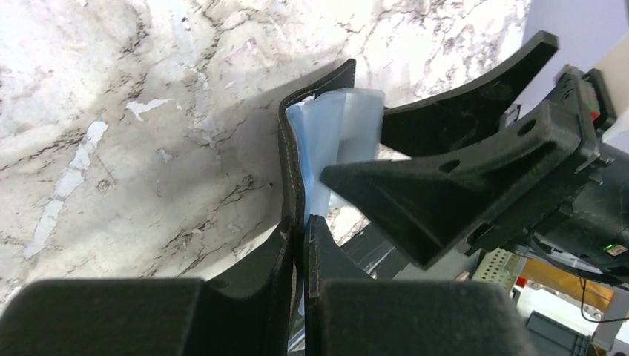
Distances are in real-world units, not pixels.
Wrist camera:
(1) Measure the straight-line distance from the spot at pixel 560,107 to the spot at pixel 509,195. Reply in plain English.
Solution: The actual distance between the spot at pixel 560,107 and the spot at pixel 509,195 is close to 1.5 inches.
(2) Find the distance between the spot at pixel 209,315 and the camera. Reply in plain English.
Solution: The distance between the lens and the spot at pixel 209,315 is 1.4 inches.
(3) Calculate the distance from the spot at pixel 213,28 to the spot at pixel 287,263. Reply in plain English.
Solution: The distance separating the spot at pixel 213,28 and the spot at pixel 287,263 is roughly 5.0 inches.
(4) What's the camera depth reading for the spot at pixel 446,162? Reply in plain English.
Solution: The spot at pixel 446,162 has a depth from the camera of 5.8 inches.
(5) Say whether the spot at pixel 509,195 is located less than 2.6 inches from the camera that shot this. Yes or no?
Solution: no
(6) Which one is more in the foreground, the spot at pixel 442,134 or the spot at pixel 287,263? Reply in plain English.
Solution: Weighing the spot at pixel 442,134 against the spot at pixel 287,263 for camera distance, the nearer is the spot at pixel 287,263.
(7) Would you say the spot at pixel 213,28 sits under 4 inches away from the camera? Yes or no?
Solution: no
